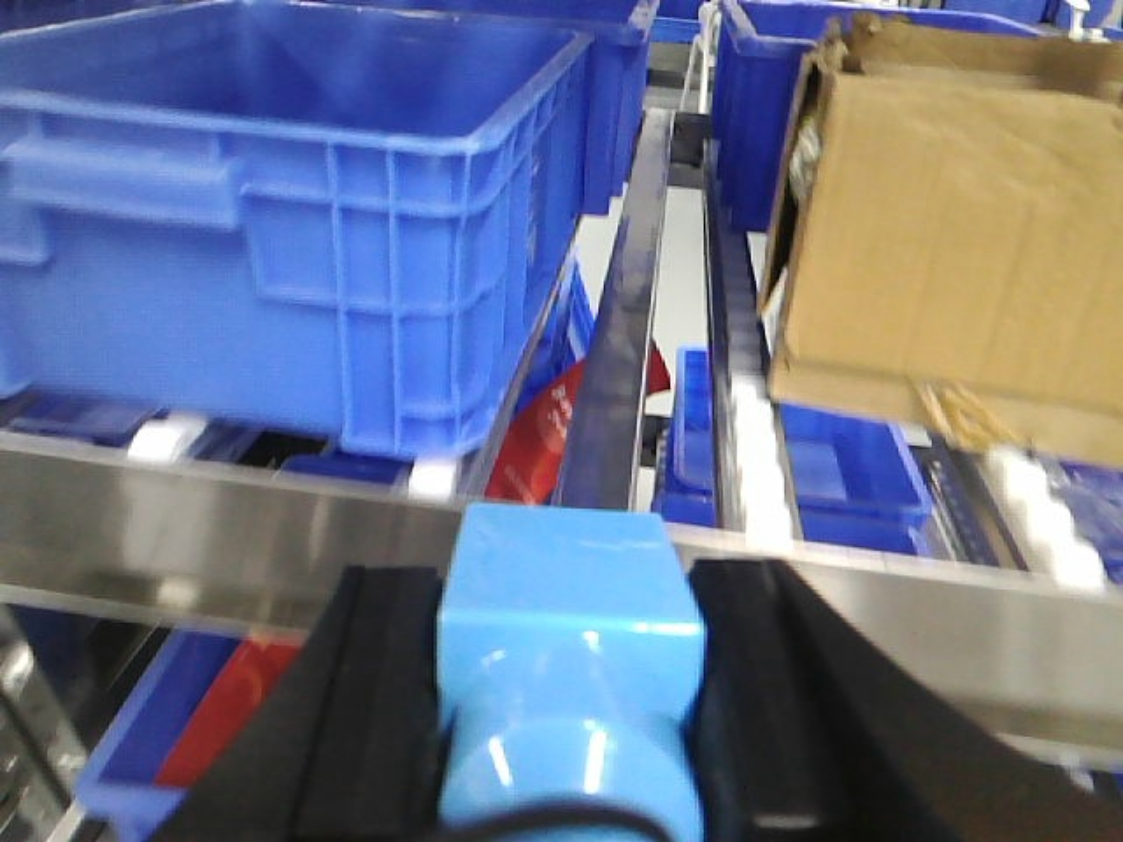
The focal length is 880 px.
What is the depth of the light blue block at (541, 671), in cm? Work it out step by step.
Real size ~ 2.7 cm
Opposite edges: (437, 671), (702, 673)
Size in the image = sqrt((702 - 437)**2 + (673 - 671)**2) = 265 px
Depth = focal length * real size / size in the image = 880 * 2.7 / 265 = 9.0 cm
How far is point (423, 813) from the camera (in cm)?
7.6
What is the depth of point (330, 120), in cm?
77.7
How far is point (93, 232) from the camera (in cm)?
40.4
